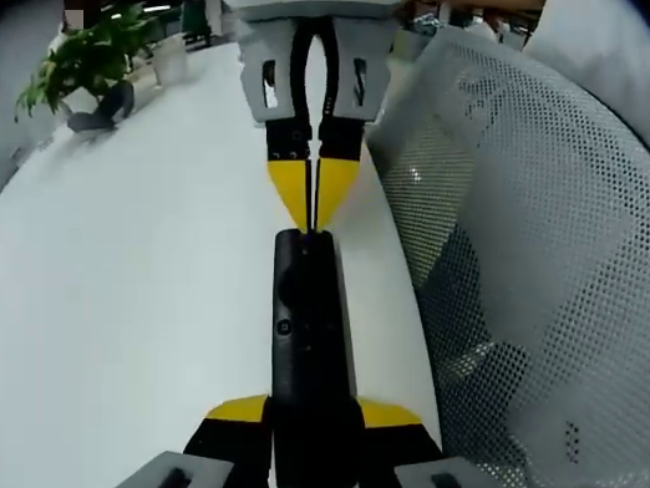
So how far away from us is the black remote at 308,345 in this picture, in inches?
5.1 in
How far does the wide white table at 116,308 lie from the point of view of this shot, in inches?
6.3 in
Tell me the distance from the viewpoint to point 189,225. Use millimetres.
211 mm
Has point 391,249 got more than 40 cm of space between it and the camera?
no
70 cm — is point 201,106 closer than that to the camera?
yes
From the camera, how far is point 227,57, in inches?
25.6 in
